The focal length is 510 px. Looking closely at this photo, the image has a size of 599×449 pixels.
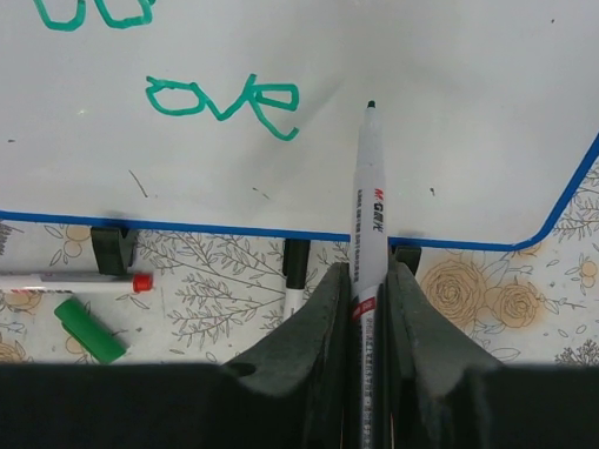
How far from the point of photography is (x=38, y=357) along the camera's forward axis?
296 mm

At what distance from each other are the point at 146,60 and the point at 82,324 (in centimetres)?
15.3

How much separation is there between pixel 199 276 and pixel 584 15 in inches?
8.97

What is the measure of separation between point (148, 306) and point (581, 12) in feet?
0.835

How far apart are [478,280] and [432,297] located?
3.0 centimetres

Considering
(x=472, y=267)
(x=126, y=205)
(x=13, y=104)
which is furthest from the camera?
(x=472, y=267)

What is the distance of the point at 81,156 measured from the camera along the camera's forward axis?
0.814 ft

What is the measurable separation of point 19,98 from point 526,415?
0.244 metres

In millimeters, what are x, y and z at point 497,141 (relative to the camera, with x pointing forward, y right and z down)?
(217, 88, -37)

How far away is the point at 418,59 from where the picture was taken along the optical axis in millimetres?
193

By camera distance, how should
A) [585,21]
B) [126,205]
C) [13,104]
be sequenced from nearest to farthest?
[585,21] < [13,104] < [126,205]

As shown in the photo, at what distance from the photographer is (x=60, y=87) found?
8.69 inches

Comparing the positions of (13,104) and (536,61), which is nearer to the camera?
(536,61)

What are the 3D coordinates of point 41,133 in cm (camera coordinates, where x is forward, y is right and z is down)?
(23.9, -11.2, -4.0)

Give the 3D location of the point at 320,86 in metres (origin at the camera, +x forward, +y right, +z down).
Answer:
(0.207, 0.009, -0.056)

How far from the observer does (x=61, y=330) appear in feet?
0.973

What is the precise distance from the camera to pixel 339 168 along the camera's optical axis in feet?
0.785

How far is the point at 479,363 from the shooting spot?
0.244 ft

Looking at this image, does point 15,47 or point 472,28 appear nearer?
point 472,28

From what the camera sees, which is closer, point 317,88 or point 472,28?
point 472,28

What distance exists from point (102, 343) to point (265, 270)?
93 millimetres

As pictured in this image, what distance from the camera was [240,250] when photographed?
0.973ft

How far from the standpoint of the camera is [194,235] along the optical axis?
0.297 m
